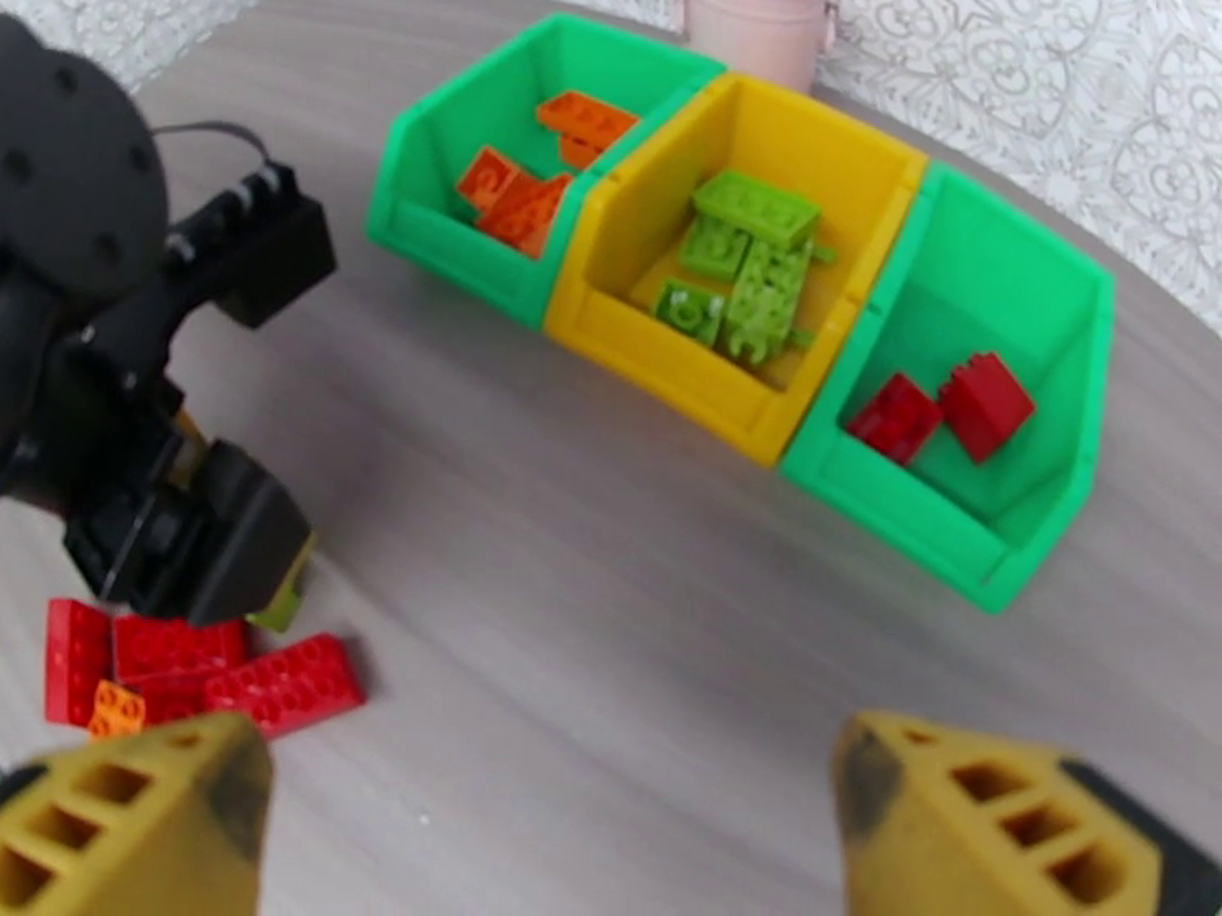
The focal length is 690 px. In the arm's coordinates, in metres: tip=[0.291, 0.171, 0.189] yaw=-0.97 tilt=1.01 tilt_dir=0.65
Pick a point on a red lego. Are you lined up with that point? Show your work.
Red lego: pixel (985, 403)
Where the gripper would land, going straight down: (597, 777)
Gap right in the image ≈ 0.187 m
Gap up in the image ≈ 0.141 m
Image right, in the arm's axes = (cos(yaw), sin(yaw)) = (cos(-0.97), sin(-0.97)) = (0.565, -0.825)
Image up, in the arm's axes = (-sin(yaw), cos(yaw)) = (0.825, 0.565)
Move = gap right * image right + gap up * image up = 0.187 * (0.565, -0.825) + 0.141 * (0.825, 0.565) = (0.222, -0.075) m
Target = tip + move = (0.291, 0.171) + (0.222, -0.075) = (0.513, 0.096) m
Distance to move = sqrt(0.222^2 + (-0.075)^2) = 0.234 m
Lined up (within 0.02 m)? 0.234 >= 0.02, so no
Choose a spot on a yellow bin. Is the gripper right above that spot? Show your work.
Yellow bin: pixel (772, 132)
Where the gripper would land, going straight down: (597, 777)
Gap right in the image ≈ 0.107 m
Gap up in the image ≈ 0.303 m
Image right, in the arm's axes = (cos(yaw), sin(yaw)) = (cos(-0.97), sin(-0.97)) = (0.565, -0.825)
Image up, in the arm's axes = (-sin(yaw), cos(yaw)) = (0.825, 0.565)
Move = gap right * image right + gap up * image up = 0.107 * (0.565, -0.825) + 0.303 * (0.825, 0.565) = (0.310, 0.083) m
Target = tip + move = (0.291, 0.171) + (0.310, 0.083) = (0.601, 0.254) m
Distance to move = sqrt(0.310^2 + 0.083^2) = 0.321 m
Lined up (within 0.02 m)? 0.321 >= 0.02, so no
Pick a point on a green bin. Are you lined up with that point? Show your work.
Green bin: pixel (977, 278)
Where the gripper would land, going straight down: (597, 777)
Gap right in the image ≈ 0.217 m
Gap up in the image ≈ 0.222 m
Image right, in the arm's axes = (cos(yaw), sin(yaw)) = (cos(-0.97), sin(-0.97)) = (0.565, -0.825)
Image up, in the arm's axes = (-sin(yaw), cos(yaw)) = (0.825, 0.565)
Move = gap right * image right + gap up * image up = 0.217 * (0.565, -0.825) + 0.222 * (0.825, 0.565) = (0.306, -0.054) m
Target = tip + move = (0.291, 0.171) + (0.306, -0.054) = (0.597, 0.117) m
Distance to move = sqrt(0.306^2 + (-0.054)^2) = 0.311 m
Lined up (within 0.02 m)? 0.311 >= 0.02, so no
